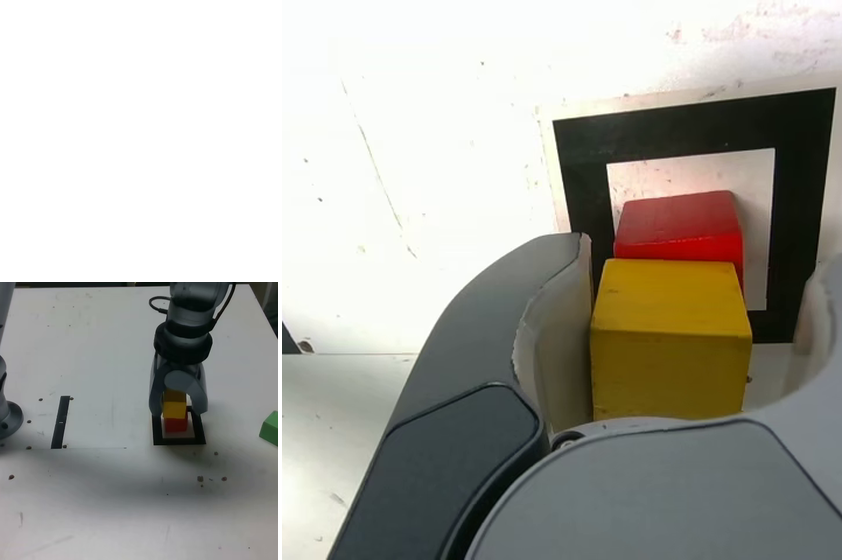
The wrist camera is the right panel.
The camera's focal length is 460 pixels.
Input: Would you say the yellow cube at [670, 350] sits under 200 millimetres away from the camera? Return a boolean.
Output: True
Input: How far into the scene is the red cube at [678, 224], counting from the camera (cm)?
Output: About 15.2 centimetres.
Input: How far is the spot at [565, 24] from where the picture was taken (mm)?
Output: About 153 millimetres.
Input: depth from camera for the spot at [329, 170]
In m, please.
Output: About 0.200 metres.
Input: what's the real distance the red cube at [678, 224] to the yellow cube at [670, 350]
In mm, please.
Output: About 53 millimetres.
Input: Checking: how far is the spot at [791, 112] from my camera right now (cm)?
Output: About 15.2 centimetres.
